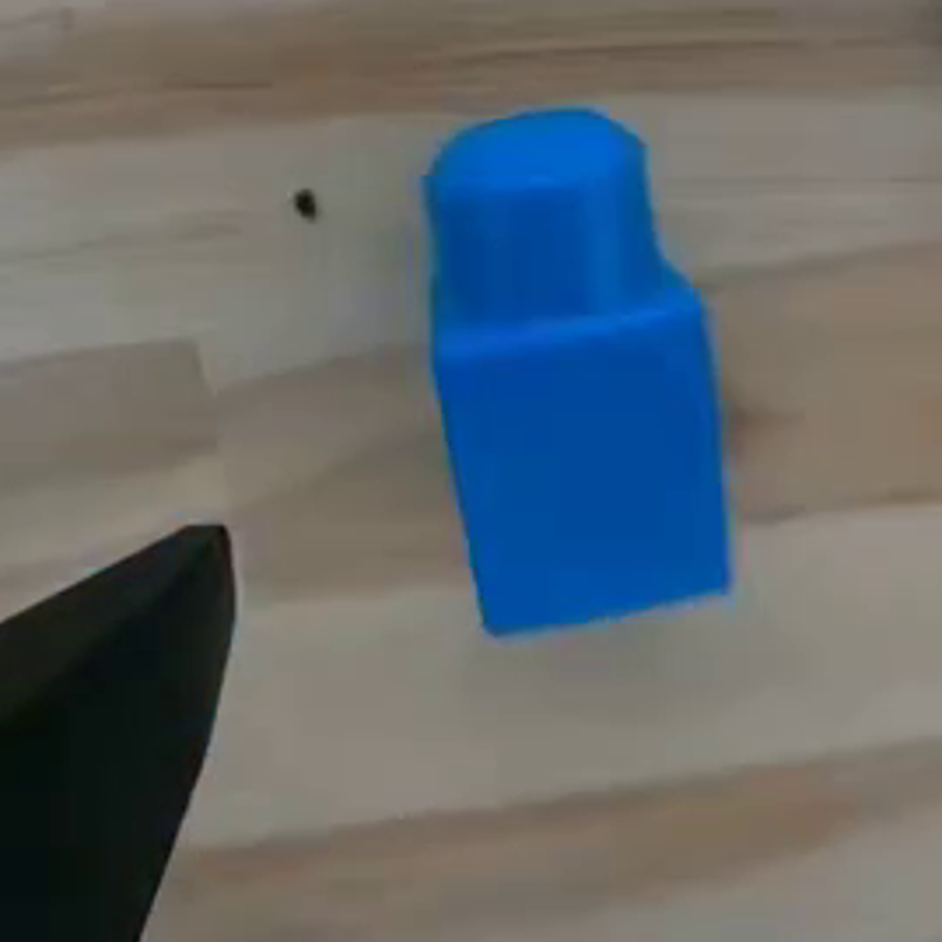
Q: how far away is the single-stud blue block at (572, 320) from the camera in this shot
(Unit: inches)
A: Somewhere near 4.8 in.
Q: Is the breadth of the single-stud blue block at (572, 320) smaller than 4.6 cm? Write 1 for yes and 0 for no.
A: 1
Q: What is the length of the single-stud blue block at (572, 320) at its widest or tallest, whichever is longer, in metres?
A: I'd put the single-stud blue block at (572, 320) at 0.058 m.
